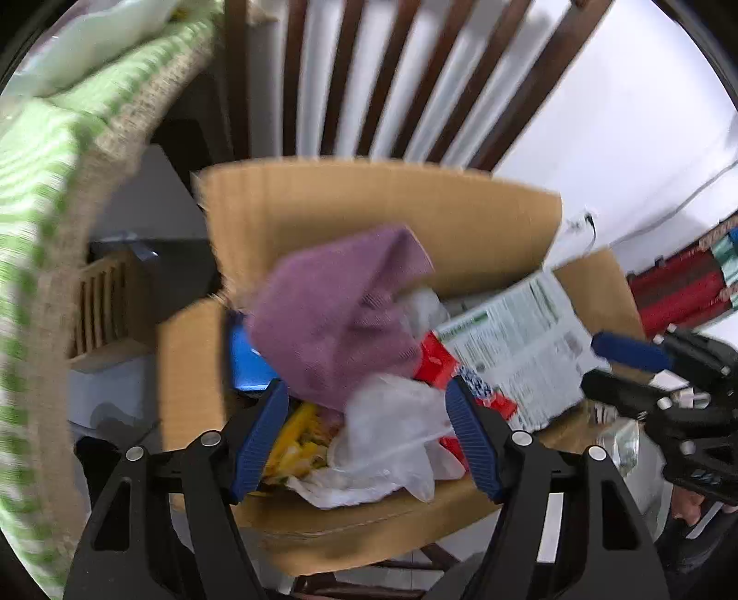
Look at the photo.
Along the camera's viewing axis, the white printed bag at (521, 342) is 0.21 m out.
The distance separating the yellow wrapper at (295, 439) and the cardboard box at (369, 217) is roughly 0.14 m.
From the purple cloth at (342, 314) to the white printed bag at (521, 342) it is 0.16 m.
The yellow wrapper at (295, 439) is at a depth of 0.16 m.
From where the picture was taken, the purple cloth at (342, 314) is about 0.15 m away.
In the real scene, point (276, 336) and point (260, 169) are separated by 0.09 m, point to point.
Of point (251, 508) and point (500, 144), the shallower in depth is point (251, 508).
